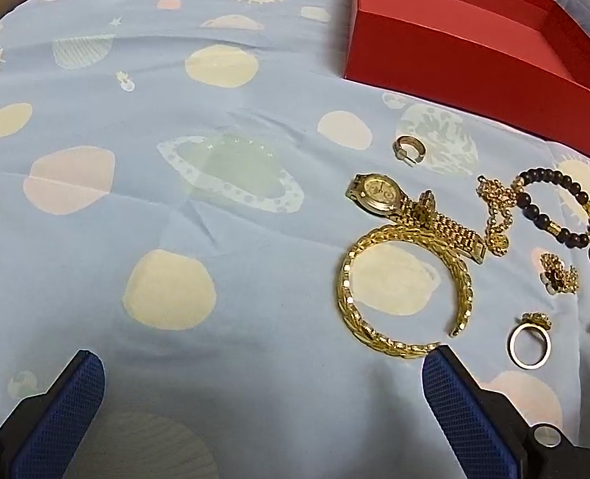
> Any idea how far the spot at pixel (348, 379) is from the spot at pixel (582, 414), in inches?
About 4.6 inches.
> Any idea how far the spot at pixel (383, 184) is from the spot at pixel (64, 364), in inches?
About 6.1 inches.
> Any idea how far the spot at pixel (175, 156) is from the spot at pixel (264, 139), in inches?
About 1.8 inches.
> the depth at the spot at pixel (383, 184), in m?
Estimated at 0.184 metres.
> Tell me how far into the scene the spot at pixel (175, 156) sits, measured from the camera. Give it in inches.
It's about 7.1 inches away.
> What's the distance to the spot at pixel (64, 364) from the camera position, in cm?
Roughly 12.1 centimetres from the viewpoint.
